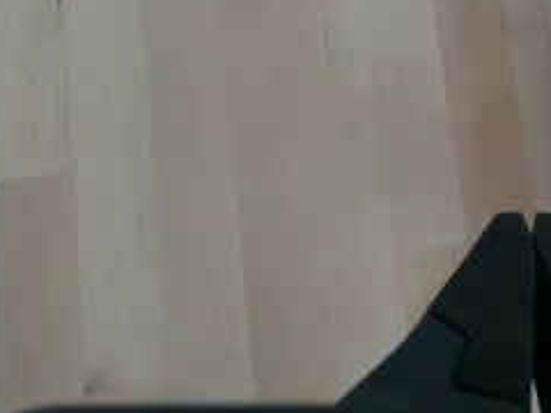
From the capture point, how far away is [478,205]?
470 mm

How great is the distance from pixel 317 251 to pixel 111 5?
0.21 metres

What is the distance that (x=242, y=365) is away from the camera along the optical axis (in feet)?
1.53

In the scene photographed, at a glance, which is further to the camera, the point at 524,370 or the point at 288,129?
the point at 288,129

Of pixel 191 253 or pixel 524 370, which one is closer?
pixel 524 370

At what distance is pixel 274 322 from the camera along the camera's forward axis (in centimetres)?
46.8

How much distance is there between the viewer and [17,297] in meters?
0.48

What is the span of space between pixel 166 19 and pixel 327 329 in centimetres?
22.4

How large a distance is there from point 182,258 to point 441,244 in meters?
0.16

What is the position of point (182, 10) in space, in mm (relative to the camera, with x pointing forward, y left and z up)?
(499, 59, 129)

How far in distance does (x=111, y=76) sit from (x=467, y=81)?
229mm

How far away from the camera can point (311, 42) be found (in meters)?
0.49

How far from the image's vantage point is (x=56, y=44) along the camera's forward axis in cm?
50.0

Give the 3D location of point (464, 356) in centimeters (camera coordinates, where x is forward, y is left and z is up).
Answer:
(6.3, -1.6, -1.3)

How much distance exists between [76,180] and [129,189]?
0.03 metres

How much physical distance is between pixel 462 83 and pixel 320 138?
0.10 m

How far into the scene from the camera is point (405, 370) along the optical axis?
63 millimetres

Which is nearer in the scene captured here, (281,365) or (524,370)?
(524,370)

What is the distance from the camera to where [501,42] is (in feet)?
1.58

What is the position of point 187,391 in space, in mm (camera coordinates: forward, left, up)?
(467, 48, -106)

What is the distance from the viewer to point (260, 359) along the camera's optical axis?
0.47 meters
